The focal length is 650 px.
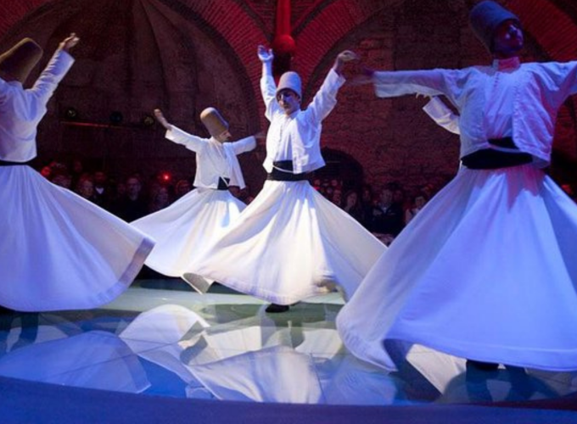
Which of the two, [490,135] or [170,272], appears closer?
[490,135]

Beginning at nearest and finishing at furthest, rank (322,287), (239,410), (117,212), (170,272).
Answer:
(239,410)
(322,287)
(170,272)
(117,212)

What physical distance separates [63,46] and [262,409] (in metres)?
3.78

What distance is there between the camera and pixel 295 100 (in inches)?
238

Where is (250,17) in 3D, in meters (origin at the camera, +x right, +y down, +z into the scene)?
(-0.63, -3.22, 10.81)

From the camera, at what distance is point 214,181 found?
778 cm

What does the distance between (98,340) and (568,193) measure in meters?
8.32

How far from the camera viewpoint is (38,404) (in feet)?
8.76

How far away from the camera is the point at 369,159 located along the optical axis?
472 inches

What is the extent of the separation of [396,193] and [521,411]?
25.8 ft

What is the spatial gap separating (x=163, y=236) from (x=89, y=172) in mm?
5514

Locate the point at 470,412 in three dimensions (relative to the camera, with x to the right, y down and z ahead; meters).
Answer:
(0.74, 0.82, 2.67)

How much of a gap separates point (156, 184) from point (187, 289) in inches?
121

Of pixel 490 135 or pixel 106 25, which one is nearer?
pixel 490 135

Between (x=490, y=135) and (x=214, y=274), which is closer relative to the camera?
(x=490, y=135)

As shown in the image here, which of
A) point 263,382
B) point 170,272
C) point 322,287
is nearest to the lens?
point 263,382

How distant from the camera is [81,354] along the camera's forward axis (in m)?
3.88

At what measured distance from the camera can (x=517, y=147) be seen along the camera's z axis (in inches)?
136

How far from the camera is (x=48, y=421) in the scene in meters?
2.44

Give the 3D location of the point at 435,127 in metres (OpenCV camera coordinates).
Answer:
(2.70, -1.55, 11.99)

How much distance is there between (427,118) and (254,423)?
1025 centimetres

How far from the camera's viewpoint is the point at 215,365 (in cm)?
365

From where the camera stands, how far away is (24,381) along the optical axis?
310 centimetres
